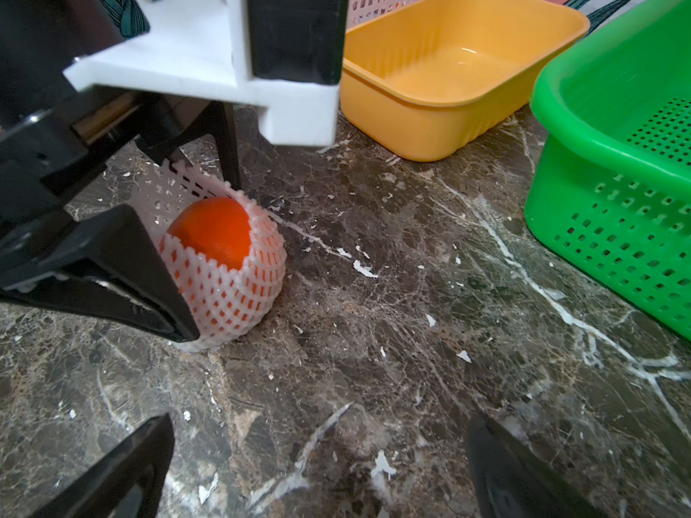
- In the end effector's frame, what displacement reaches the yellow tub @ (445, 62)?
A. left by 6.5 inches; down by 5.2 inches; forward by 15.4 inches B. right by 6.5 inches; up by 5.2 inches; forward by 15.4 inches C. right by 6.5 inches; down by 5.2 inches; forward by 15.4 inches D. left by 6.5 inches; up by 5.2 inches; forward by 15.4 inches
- B
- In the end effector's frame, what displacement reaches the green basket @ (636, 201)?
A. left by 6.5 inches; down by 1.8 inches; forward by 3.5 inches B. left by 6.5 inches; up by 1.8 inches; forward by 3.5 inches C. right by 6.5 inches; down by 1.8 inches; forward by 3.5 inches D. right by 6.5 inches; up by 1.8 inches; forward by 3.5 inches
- D
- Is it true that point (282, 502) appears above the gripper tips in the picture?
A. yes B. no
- B
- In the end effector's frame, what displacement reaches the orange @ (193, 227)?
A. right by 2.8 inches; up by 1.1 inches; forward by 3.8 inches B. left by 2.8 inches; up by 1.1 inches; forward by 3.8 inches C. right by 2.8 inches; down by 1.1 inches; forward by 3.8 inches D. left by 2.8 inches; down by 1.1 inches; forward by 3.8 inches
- B
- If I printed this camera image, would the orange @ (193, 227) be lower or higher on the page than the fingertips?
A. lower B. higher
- B
